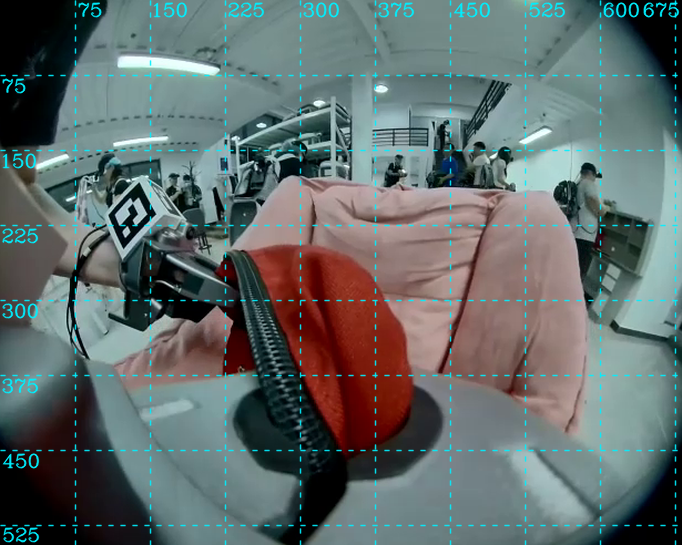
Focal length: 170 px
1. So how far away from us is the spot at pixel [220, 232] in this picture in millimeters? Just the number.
3353
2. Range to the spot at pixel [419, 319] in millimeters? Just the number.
274
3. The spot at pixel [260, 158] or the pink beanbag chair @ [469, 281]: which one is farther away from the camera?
spot at pixel [260, 158]
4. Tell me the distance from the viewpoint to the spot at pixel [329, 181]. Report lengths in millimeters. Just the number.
409
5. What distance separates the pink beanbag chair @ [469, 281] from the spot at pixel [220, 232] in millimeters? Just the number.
4449
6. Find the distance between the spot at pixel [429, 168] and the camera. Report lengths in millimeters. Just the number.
3258
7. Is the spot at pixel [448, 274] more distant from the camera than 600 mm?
No
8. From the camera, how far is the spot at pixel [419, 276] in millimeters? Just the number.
279
